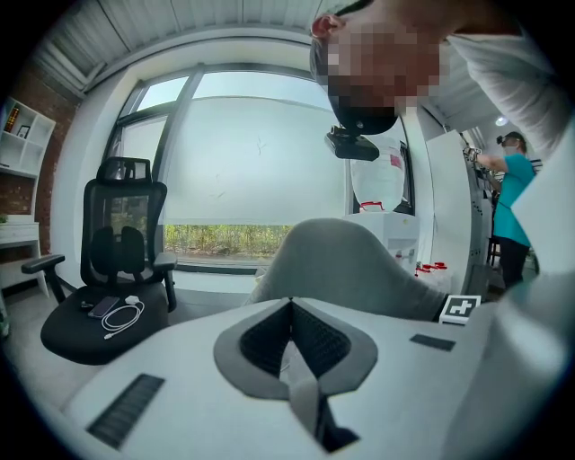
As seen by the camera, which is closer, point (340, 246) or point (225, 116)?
point (340, 246)

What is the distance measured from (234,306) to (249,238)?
512mm

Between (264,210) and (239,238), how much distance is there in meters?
0.297

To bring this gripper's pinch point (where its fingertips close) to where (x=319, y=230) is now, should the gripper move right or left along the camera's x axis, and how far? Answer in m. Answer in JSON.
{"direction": "right", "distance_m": 0.072}

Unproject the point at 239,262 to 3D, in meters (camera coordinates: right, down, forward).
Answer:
(-0.381, 0.265, 1.032)

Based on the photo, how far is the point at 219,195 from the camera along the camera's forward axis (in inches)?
37.94

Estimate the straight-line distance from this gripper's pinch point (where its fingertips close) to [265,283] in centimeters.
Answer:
15.9

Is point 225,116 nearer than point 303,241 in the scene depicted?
No

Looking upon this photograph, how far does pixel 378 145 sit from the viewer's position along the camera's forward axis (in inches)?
19.04

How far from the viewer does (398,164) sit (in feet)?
1.574

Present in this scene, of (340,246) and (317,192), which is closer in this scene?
(340,246)

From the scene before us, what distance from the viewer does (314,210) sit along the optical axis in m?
1.094

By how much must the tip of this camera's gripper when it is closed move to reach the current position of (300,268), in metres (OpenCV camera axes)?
(0.022, 0.031, 0.181)

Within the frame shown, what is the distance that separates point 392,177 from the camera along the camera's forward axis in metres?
0.491

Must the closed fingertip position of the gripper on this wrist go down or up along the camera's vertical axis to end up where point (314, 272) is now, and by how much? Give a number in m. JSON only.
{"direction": "down", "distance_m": 0.045}

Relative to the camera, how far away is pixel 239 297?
2.392ft

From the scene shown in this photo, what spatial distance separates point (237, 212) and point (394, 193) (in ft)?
3.274

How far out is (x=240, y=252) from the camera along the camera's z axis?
1.039m

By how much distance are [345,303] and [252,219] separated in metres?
0.865

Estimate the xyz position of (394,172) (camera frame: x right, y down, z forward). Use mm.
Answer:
(485, -261, 484)

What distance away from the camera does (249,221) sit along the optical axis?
101.3cm

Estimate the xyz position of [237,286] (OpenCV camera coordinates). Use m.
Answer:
(-0.318, 0.364, 0.804)

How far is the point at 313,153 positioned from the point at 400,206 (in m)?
1.125

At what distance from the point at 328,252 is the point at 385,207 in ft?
1.461

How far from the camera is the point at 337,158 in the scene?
3.639 ft
